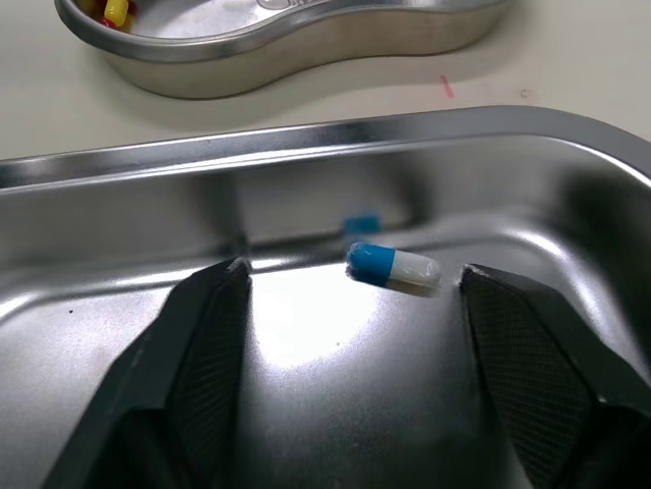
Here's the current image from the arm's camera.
How far do you reckon the spot at pixel 261,334 is from the tape measure located at 341,212 (cm)?
I don't see the tape measure anywhere in the frame.
Guess how far the spot at pixel 540,260 is from the lens. Give it in cm.
10.5 centimetres
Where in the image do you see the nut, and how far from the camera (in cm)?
This photo doesn't show any nut.
How far away from the viewer does the spot at pixel 413,422 sit (cm)?
8.7 centimetres
How far is the blue-white capsule from me, looking through this camera (cm)?
10.3 centimetres
